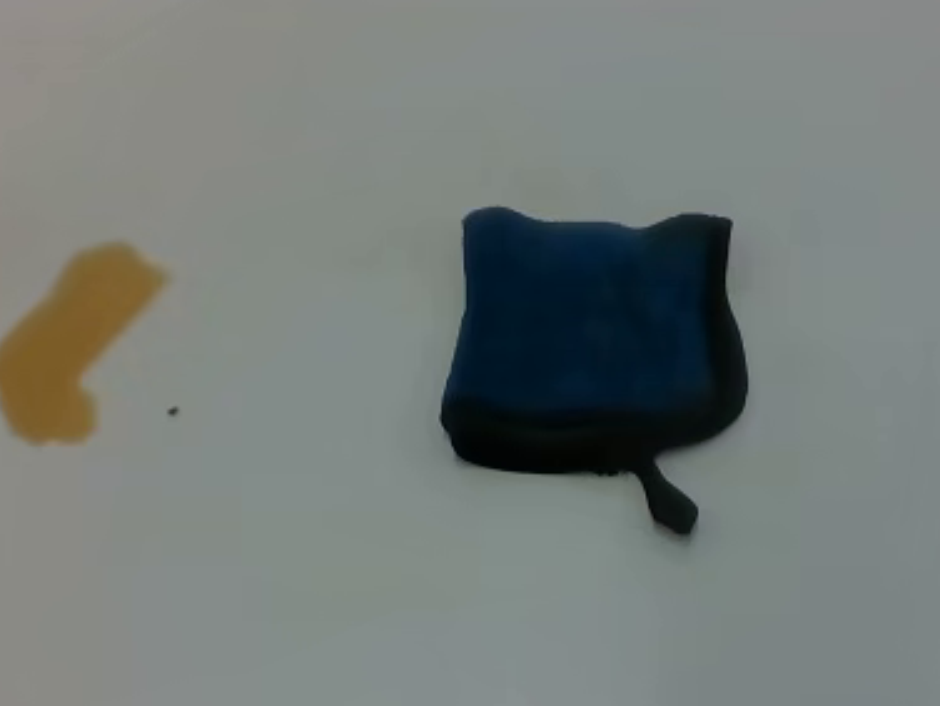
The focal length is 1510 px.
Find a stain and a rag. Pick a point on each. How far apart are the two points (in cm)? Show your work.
Stain: at (71, 345), depth ≈ 61.6 cm
Rag: at (589, 340), depth ≈ 59.2 cm
Offset across the image ≈ 20.9 cm
Depth offset = 61.6 - 59.2 = 2.4 cm
Straight-line distance = √(offset across the image² + depth offset²) = √(20.9² + 2.4²) = 21.0 cm
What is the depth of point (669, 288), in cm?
60.6
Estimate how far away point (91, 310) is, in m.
0.626
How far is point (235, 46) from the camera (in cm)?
71.4
